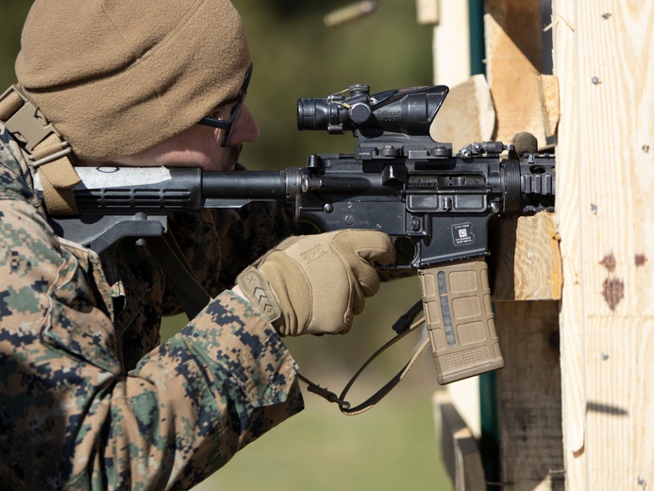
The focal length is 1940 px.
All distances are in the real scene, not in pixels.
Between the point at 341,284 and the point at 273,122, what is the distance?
13.2 meters

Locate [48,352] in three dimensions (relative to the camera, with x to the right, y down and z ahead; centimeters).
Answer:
(-57, 22, 395)

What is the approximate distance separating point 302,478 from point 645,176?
9523 millimetres

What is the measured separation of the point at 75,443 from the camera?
3905 mm

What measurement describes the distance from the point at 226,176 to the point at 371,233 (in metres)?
0.40

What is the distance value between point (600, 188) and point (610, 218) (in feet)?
0.21

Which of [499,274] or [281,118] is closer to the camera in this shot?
[499,274]

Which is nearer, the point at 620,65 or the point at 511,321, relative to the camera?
the point at 620,65

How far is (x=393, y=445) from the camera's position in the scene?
47.4 feet

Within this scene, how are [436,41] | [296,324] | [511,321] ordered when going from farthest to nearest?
[436,41] > [511,321] > [296,324]

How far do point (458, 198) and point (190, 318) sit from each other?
0.88 metres

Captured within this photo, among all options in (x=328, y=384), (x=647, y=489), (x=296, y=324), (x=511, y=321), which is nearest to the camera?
(x=647, y=489)

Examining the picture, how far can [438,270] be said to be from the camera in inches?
196

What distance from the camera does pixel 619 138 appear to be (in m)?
3.89

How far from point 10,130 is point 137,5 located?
43 cm

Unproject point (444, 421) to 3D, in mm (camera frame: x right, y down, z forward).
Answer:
(405, 608, 6720)

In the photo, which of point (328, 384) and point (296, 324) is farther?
point (328, 384)

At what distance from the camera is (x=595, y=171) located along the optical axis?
3.91 meters

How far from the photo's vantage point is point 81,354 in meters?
4.03

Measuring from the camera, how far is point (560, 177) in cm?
419

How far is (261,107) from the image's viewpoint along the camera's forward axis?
17.8 meters

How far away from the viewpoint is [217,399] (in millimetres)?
4168

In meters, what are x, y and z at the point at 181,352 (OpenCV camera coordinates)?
(-0.32, 0.23, 4.22)
